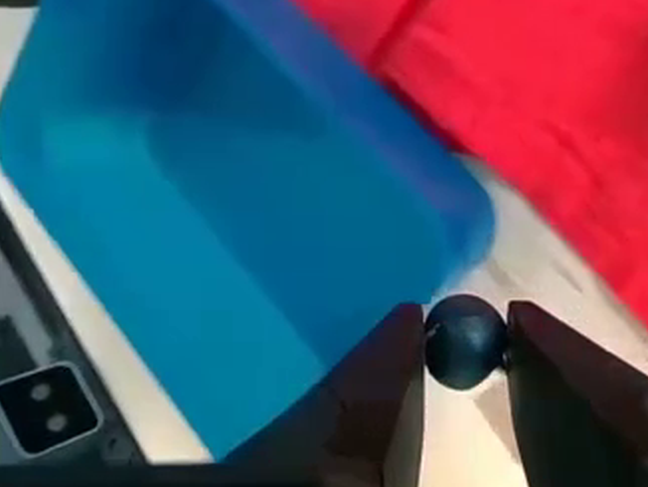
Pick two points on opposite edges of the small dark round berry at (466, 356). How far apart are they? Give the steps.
Actual span ≈ 1.5 cm
Edge pixels: (466, 295), (466, 390)
Apparent span = 390 - 295 = 95 px
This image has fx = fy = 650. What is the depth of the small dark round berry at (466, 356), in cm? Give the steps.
Distance = focal length × actual span / apparent span = 650 × 1.5 / 95 = 10.3 cm
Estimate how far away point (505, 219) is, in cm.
23.9
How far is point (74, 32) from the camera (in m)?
0.257
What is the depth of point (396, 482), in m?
0.066
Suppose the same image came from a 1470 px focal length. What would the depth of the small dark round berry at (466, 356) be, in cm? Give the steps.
Distance = focal length × actual span / apparent span = 1470 × 1.5 / 95 = 23.2 cm
